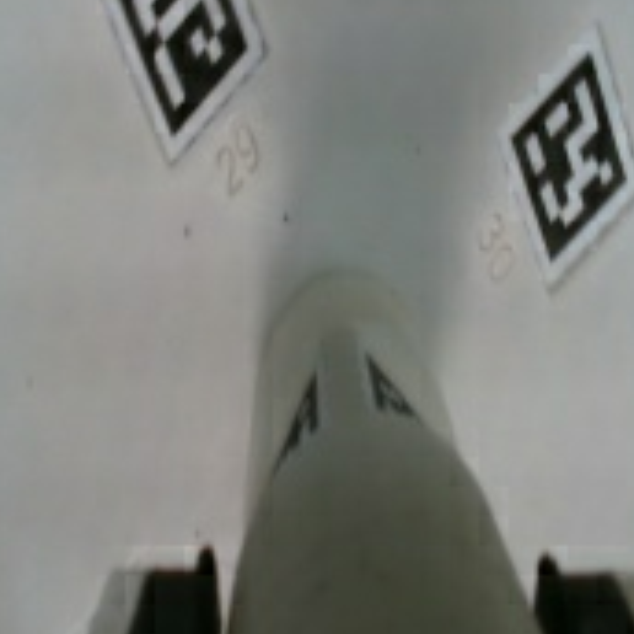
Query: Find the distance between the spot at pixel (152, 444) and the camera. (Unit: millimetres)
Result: It's about 139 millimetres away.
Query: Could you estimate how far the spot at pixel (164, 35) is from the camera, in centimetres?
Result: It's roughly 12.6 centimetres from the lens.
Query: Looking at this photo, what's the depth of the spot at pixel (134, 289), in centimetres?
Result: Roughly 13.3 centimetres from the viewpoint.
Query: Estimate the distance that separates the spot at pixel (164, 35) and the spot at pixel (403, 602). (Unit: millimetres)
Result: It comes to 94 millimetres.
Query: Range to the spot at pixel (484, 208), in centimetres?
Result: The spot at pixel (484, 208) sits about 13.3 centimetres away.
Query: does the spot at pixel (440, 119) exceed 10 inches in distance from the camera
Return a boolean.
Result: false
